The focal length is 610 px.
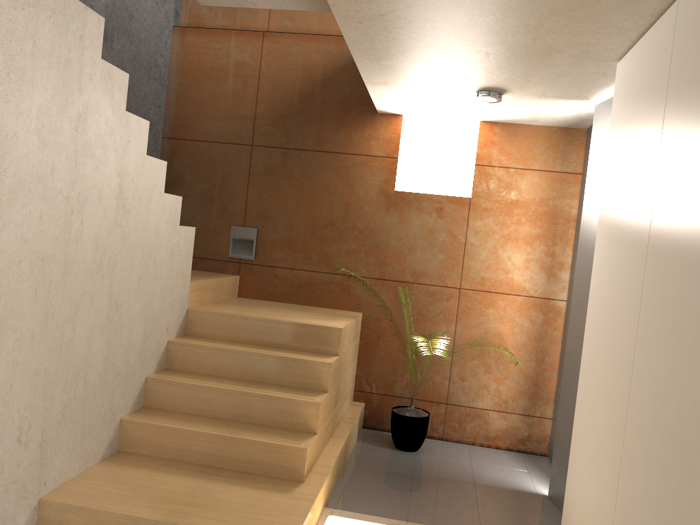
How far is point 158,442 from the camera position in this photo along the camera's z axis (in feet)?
10.8

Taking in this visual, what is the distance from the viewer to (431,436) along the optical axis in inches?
189

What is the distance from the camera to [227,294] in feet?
15.7

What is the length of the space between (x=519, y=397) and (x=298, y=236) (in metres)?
2.16

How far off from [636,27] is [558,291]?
7.89 feet

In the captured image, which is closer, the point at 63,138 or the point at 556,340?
the point at 63,138

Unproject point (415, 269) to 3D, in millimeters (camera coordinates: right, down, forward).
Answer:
(522, 57, 4799)

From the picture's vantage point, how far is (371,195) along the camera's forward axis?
4843mm

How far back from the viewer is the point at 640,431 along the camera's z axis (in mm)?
2135

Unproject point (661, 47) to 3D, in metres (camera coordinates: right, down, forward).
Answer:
(1.23, -0.85, 2.39)

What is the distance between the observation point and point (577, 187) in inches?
181

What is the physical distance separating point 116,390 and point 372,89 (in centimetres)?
249

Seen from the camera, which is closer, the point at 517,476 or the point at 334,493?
the point at 334,493

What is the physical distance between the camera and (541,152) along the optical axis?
4642 millimetres

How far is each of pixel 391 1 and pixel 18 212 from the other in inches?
68.9

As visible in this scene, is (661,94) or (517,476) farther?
(517,476)

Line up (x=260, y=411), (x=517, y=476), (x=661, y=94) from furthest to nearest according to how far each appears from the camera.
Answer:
1. (x=517, y=476)
2. (x=260, y=411)
3. (x=661, y=94)

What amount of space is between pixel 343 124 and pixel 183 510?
10.4ft

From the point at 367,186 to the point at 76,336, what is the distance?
265 centimetres

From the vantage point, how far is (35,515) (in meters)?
2.66

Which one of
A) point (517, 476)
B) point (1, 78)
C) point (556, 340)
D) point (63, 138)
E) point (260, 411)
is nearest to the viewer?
point (1, 78)

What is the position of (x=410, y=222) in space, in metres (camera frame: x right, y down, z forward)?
(0.48, -0.32, 4.80)

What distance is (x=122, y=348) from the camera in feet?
10.6
